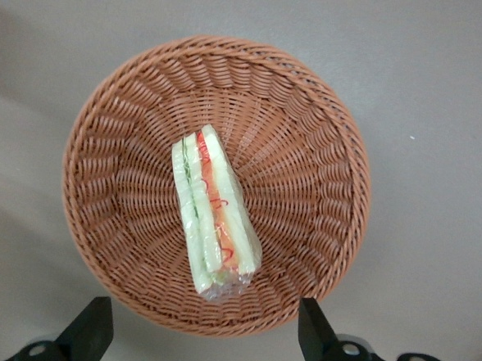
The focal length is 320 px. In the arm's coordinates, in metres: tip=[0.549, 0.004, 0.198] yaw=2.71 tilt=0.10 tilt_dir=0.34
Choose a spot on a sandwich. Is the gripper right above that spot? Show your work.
Sandwich: pixel (214, 214)
Spot straight below the gripper: (222, 243)
Offset right in the image ≈ -0.008 m
Offset up in the image ≈ 0.018 m
Image right, in the arm's axes = (cos(yaw), sin(yaw)) = (cos(2.71), sin(2.71)) = (-0.908, 0.418)
Image up, in the arm's axes = (-sin(yaw), cos(yaw)) = (-0.418, -0.908)
Move = offset right × image right + offset up × image up = -0.008 × (-0.908, 0.418) + 0.018 × (-0.418, -0.908) = (0.000, -0.020) m
Target = tip + move = (0.549, 0.004) + (0.000, -0.020) = (0.549, -0.016) m
Length of the move = √(0.000² + (-0.020)²) = 0.02000 m
Lined up (within 0.02 m)? 0.02000 ≥ 0.02, so no
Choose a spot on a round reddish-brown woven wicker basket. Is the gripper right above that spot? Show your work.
Round reddish-brown woven wicker basket: pixel (123, 115)
Spot straight below the gripper: (222, 243)
Offset right in the image ≈ -0.104 m
Offset up in the image ≈ 0.099 m
Image right, in the arm's axes = (cos(yaw), sin(yaw)) = (cos(2.71), sin(2.71)) = (-0.908, 0.418)
Image up, in the arm's axes = (-sin(yaw), cos(yaw)) = (-0.418, -0.908)
Move = offset right × image right + offset up × image up = -0.104 × (-0.908, 0.418) + 0.099 × (-0.418, -0.908) = (0.053, -0.133) m
Target = tip + move = (0.549, 0.004) + (0.053, -0.133) = (0.602, -0.129) m
Length of the move = √(0.053² + (-0.133)²) = 0.143 m
Lined up (within 0.02 m)? 0.143 ≥ 0.02, so no
